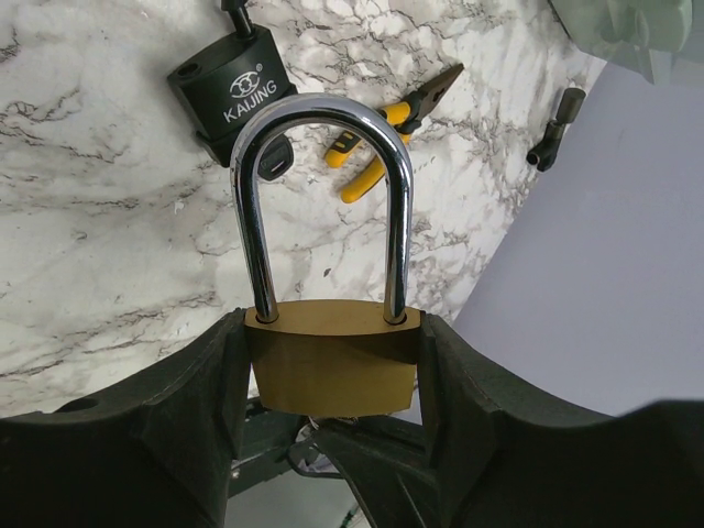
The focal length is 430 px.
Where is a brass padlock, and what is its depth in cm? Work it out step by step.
Pixel: (328, 358)
Opposite edges: (247, 261), (408, 249)
Span in pixels = sqrt((408 - 247)^2 + (261 - 249)^2) = 161 px
Actual span ≈ 4.7 cm
Depth = focal length * actual span / span in pixels = 430 * 4.7 / 161 = 12.6 cm
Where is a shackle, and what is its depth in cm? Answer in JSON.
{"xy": [301, 109], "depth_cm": 10.1}
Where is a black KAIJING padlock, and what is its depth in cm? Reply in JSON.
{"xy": [228, 81], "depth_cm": 19.9}
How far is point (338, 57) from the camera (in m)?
0.273
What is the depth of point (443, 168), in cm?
45.6
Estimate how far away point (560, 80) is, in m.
0.570
